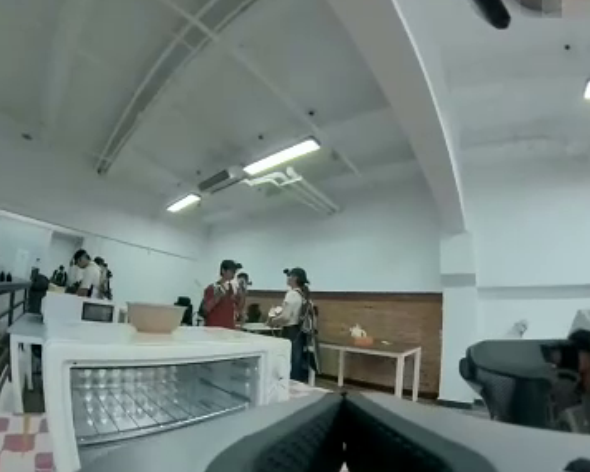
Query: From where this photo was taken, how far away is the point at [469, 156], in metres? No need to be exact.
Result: 2.73m.
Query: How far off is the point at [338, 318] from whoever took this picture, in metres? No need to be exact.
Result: It's about 3.63m away.
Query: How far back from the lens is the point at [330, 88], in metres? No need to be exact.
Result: Around 2.59m.
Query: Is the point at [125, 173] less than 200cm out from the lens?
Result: no
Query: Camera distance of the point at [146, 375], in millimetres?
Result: It's about 496mm away.
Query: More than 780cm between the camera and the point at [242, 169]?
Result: no
